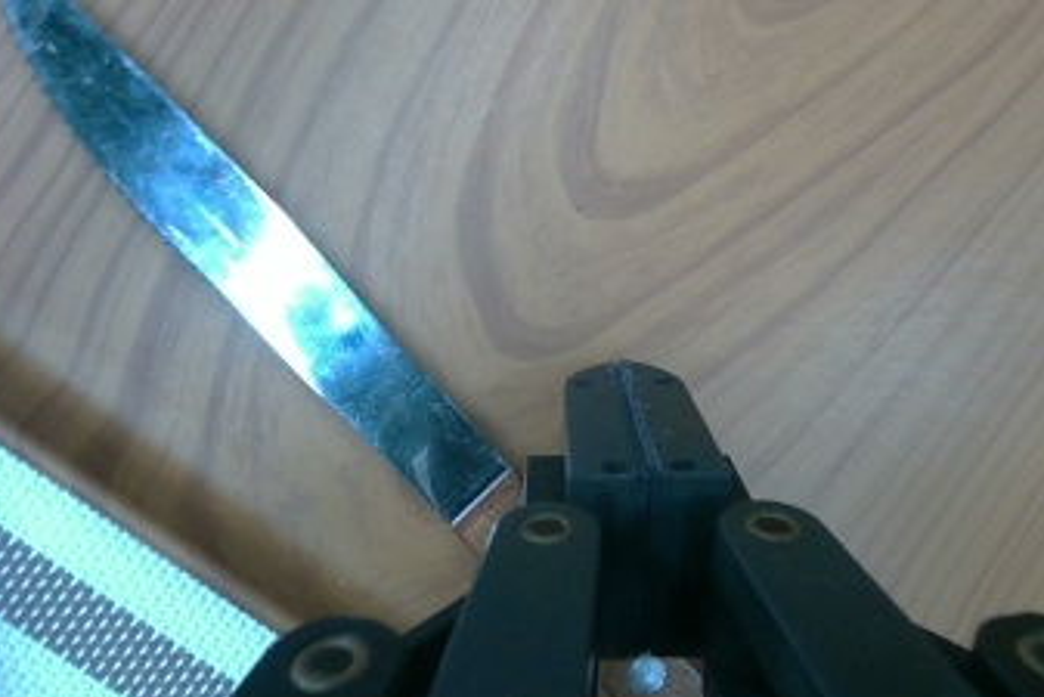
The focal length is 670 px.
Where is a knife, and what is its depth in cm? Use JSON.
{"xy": [187, 187], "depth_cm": 10.4}
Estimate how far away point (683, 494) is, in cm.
7.4
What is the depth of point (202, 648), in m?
0.105
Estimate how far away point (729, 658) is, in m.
0.071
